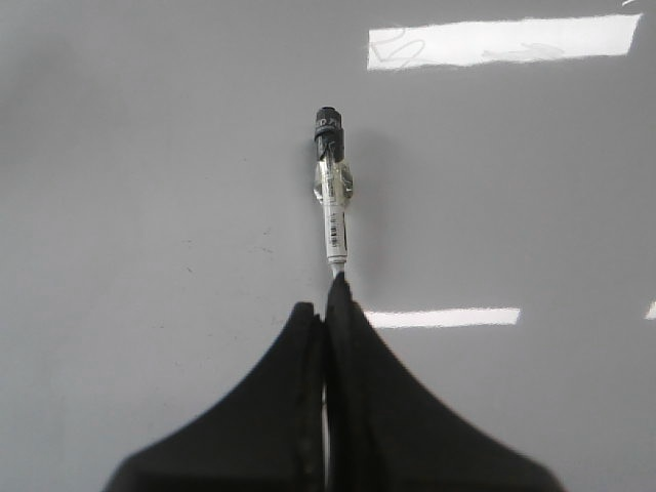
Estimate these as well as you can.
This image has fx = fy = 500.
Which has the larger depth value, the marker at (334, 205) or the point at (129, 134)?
point at (129, 134)
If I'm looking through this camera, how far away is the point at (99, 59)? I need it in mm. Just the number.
415
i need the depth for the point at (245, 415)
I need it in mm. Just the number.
72
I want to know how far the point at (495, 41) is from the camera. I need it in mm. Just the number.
422
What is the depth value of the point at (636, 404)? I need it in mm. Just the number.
345
